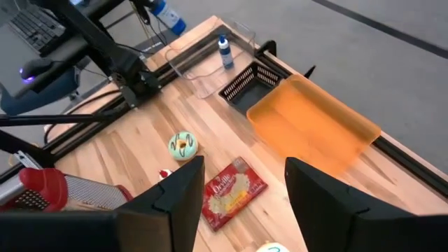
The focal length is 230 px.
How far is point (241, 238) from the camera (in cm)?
49.8
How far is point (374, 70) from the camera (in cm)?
162.8
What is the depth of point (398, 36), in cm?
173.5
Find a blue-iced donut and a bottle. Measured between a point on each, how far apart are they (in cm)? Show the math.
Blue-iced donut: pixel (183, 144), depth ≈ 62.7 cm
Bottle: pixel (222, 43), depth ≈ 67.6 cm
Offset across the image ≈ 31.7 cm
Depth offset = 67.6 - 62.7 = 4.9 cm
Total distance = sqrt(offset across the image^2 + depth offset^2) = sqrt(31.7^2 + 4.9^2) = 32.1 cm
